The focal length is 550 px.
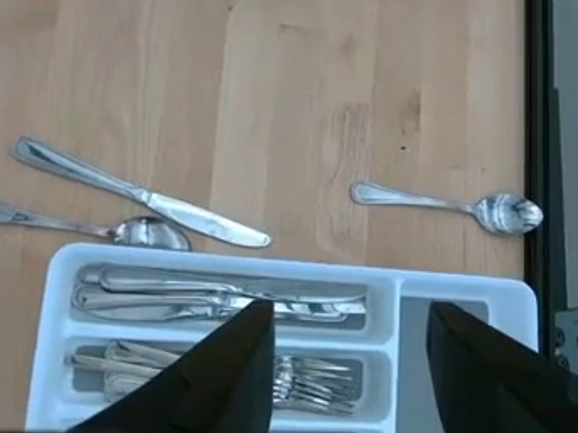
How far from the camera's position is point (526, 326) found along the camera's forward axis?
0.450m

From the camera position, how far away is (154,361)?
1.380 ft

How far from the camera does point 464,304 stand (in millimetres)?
485

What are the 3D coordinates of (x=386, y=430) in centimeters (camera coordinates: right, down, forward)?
(7.5, 16.5, 41.3)

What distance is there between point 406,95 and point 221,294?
0.255m

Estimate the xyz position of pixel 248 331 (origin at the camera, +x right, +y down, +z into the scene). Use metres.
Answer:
(-0.006, 0.018, 0.087)

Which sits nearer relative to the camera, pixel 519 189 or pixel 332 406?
pixel 332 406

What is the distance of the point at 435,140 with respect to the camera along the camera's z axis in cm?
51.3

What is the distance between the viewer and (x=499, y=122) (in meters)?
0.530

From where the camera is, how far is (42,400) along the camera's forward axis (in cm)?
37.5

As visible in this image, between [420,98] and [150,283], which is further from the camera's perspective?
[420,98]

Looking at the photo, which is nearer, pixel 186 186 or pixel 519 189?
pixel 186 186

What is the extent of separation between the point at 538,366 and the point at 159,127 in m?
0.425

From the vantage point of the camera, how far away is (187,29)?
48.2 cm

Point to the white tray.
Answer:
(470, 300)

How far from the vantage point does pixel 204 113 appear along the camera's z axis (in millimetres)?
473

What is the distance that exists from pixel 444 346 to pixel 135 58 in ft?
1.429

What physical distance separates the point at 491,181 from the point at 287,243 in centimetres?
20.9
